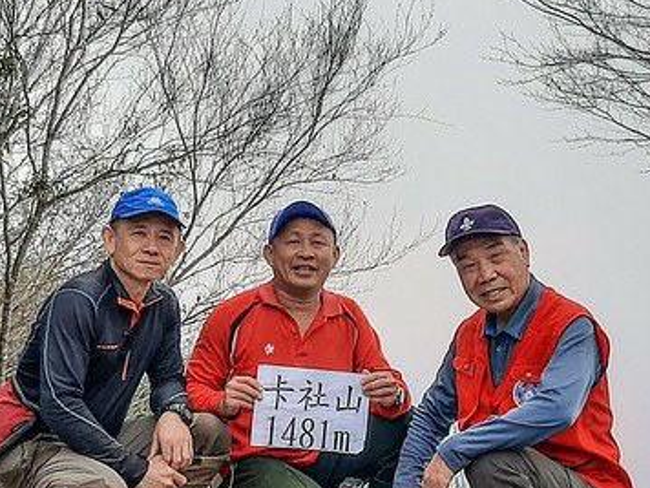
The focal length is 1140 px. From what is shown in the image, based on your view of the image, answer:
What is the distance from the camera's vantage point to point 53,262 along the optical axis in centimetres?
896

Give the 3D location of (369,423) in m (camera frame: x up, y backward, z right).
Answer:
(-0.69, -4.31, 0.17)

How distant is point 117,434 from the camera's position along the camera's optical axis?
4206 mm

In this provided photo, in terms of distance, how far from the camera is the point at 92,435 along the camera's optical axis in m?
3.74

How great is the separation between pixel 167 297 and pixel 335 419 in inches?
30.2

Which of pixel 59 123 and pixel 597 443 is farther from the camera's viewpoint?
pixel 59 123

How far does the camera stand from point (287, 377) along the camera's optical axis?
4.17 metres

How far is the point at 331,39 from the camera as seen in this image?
363 inches

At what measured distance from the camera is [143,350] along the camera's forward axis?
13.5ft

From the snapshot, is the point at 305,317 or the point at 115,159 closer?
the point at 305,317

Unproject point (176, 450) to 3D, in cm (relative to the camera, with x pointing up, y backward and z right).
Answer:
(-70, -385, -51)

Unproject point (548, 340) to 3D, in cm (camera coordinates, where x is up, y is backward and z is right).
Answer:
(-32, -375, 75)

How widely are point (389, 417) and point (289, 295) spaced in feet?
2.01

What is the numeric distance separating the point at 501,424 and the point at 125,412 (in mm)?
1458

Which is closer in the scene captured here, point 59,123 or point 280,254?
point 280,254

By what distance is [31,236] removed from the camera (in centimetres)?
772

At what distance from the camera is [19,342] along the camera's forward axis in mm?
11503

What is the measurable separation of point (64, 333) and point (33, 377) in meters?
0.32

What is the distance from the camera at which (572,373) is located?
3.60 metres

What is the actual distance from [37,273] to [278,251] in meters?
5.17

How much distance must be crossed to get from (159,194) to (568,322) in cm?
145
